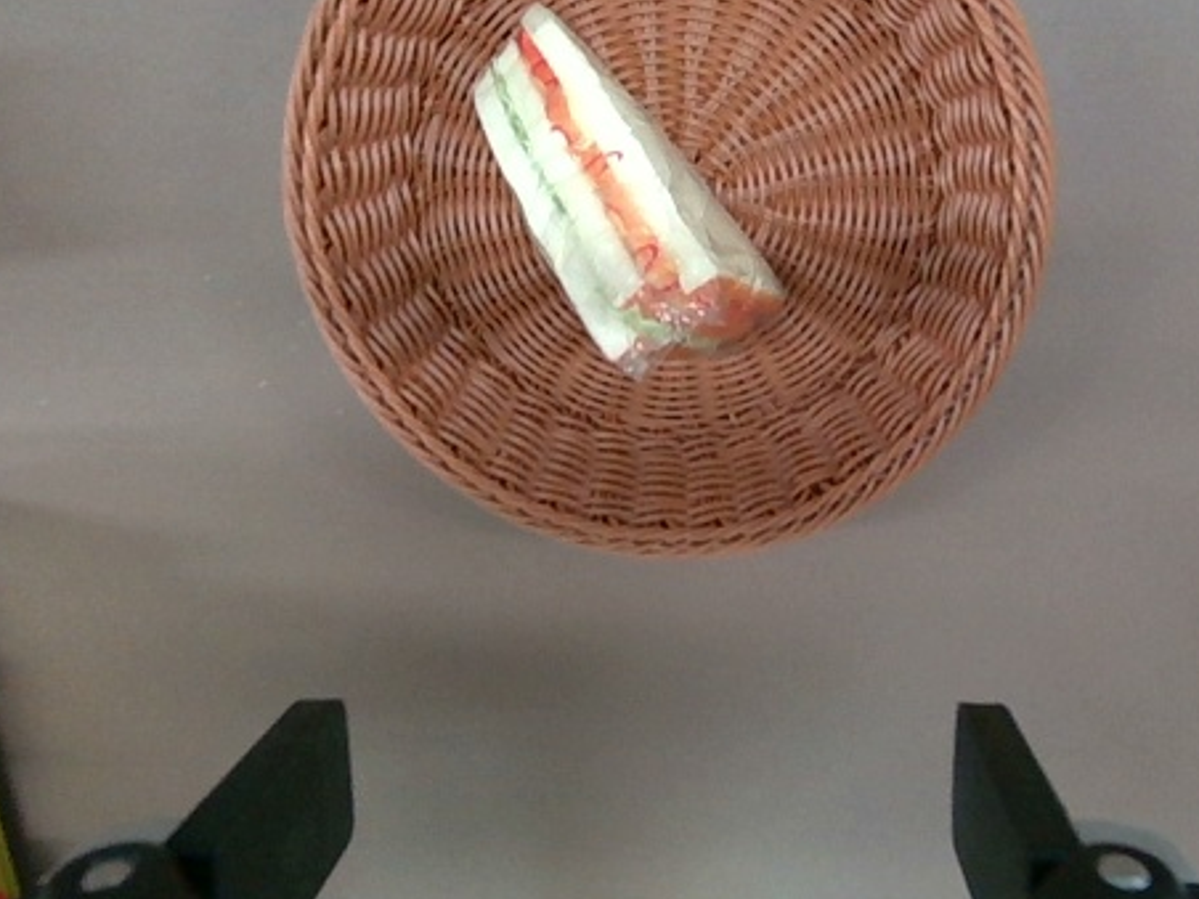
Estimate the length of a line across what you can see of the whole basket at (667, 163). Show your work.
Real size ≈ 28.5 cm
Opposite edges: (287, 165), (1049, 165)
Size in pixels = 1049 - 287 = 762 px
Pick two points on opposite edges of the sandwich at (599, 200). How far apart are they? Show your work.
Real size ≈ 5.6 cm
Opposite edges: (539, 248), (669, 146)
Size in pixels = sqrt((669 - 539)^2 + (248 - 146)^2) = 165 px
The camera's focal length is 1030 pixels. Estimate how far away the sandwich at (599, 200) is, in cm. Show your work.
Distance from the camera = focal length * real size / size in pixels = 1030 * 5.6 / 165 = 35.0 cm
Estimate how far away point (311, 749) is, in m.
0.134
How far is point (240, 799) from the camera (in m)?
0.118
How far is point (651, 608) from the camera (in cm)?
50.5
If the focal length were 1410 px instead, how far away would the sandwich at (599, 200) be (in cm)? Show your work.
Distance from the camera = focal length * real size / size in pixels = 1410 * 5.6 / 165 = 47.9 cm
